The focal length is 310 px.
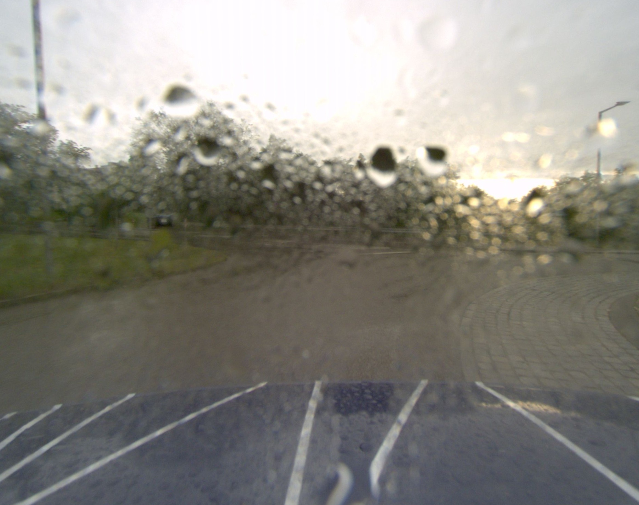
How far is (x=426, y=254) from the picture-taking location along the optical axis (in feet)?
52.8

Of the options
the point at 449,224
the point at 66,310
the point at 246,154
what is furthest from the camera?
the point at 246,154

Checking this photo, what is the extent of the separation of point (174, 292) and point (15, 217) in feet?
141

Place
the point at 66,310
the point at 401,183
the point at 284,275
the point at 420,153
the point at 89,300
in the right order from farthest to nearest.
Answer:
the point at 420,153 > the point at 401,183 > the point at 284,275 > the point at 89,300 > the point at 66,310

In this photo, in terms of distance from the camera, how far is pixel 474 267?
11913 millimetres

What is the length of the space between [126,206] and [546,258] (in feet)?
149

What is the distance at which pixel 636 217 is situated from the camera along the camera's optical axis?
2370cm

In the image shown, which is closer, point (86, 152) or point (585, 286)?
point (585, 286)

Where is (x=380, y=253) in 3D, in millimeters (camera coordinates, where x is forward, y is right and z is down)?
(16359, 3161, -13)

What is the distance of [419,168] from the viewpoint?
25862mm

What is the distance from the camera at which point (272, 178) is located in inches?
1265

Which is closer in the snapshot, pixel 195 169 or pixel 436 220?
pixel 436 220

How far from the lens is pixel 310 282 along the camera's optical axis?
8.79 metres

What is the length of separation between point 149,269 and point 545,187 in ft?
116

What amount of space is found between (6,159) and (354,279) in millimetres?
50880

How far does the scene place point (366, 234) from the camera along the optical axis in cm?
2740

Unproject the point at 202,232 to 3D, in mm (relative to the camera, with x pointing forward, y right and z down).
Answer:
(30958, -11599, -2009)

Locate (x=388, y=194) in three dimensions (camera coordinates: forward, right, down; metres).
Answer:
(31.54, 7.09, -5.94)

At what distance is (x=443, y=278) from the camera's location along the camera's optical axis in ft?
31.5

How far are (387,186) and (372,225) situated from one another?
3.82 meters

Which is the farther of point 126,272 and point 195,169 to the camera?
point 195,169

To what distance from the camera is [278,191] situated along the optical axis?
37.9m

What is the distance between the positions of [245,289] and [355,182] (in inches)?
814
